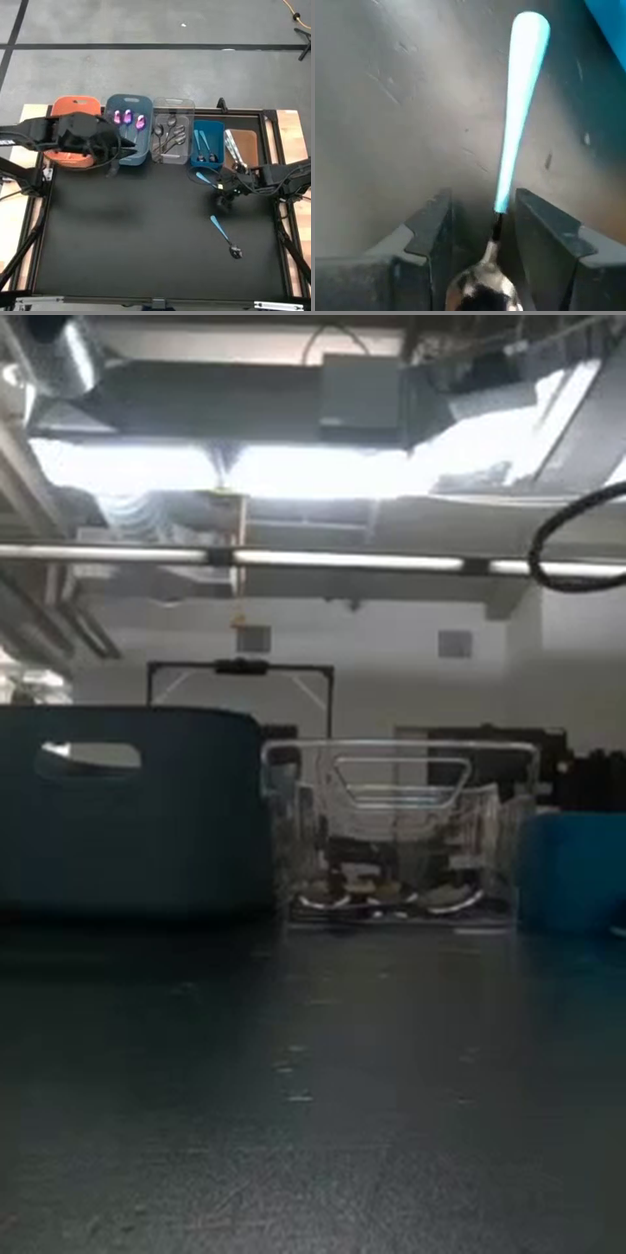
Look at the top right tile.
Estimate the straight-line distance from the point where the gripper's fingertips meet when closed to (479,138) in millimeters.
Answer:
33

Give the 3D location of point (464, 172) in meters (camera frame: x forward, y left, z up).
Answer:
(0.126, 0.003, -0.008)

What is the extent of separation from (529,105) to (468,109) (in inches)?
1.10

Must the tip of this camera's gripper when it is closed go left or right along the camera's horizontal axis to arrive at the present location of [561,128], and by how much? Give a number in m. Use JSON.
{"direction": "right", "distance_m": 0.034}

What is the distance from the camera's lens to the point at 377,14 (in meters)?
0.14

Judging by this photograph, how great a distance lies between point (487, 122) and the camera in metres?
0.13

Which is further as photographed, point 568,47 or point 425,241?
point 568,47

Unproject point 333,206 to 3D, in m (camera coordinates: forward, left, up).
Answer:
(0.126, 0.063, -0.023)

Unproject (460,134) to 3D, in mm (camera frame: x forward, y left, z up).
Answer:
(129, 5, 10)

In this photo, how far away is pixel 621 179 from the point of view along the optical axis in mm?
124

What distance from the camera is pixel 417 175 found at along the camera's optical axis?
0.13 meters

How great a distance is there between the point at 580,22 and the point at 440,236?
0.12 metres

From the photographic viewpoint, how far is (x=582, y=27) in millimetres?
136

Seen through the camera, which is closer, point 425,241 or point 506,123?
point 425,241

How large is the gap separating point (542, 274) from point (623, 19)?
0.11m

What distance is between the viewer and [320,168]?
129mm

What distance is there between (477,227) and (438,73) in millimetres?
74

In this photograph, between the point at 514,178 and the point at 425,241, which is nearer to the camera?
the point at 425,241

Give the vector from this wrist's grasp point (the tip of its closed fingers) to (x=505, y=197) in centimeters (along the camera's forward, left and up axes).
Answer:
(1.4, -0.8, 0.1)

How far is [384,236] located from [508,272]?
56mm

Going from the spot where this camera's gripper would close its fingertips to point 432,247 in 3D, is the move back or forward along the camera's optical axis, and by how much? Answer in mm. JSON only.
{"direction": "back", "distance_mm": 48}

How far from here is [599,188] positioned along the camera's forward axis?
0.404ft

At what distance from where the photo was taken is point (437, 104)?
0.13 metres

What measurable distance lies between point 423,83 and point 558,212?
0.09m

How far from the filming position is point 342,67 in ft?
0.45
